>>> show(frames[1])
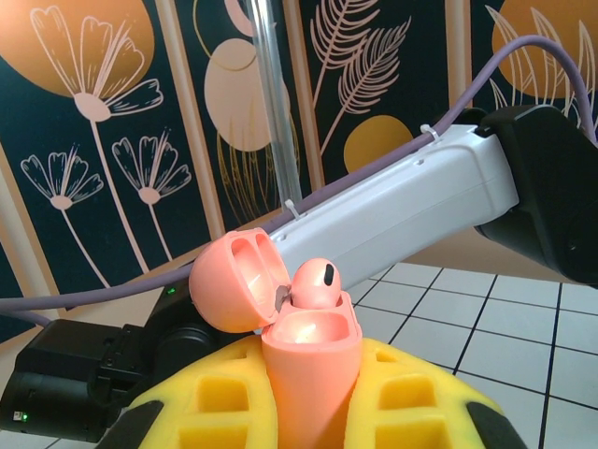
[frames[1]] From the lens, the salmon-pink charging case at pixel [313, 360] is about 6.8 cm away.
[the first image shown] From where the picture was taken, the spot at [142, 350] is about 21.3 cm away.
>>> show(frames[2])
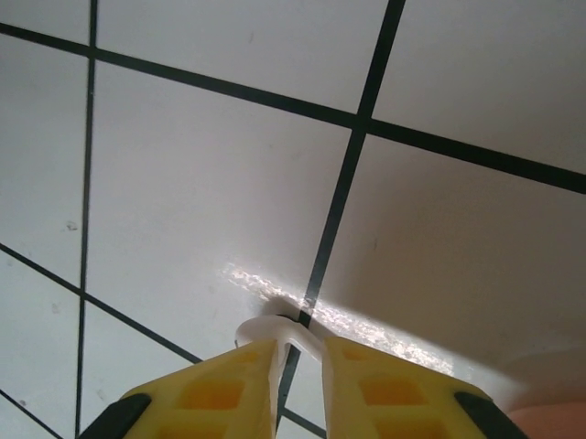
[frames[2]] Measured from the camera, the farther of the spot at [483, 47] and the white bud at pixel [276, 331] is the white bud at pixel [276, 331].
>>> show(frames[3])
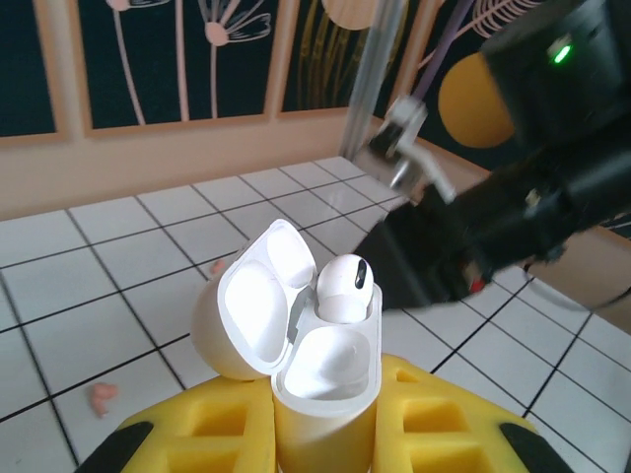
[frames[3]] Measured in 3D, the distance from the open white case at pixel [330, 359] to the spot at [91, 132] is 58.9 cm.
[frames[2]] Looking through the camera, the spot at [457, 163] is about 8.7 cm away.
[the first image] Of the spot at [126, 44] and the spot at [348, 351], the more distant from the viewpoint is the spot at [126, 44].
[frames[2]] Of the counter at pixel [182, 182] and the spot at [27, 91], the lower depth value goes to the counter at pixel [182, 182].
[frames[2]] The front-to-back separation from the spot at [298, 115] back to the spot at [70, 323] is 6.8 cm.
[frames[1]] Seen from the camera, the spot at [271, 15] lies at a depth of 86.1 cm.
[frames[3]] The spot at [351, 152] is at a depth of 96.7 cm.
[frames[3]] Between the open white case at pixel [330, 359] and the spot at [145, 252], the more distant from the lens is the spot at [145, 252].
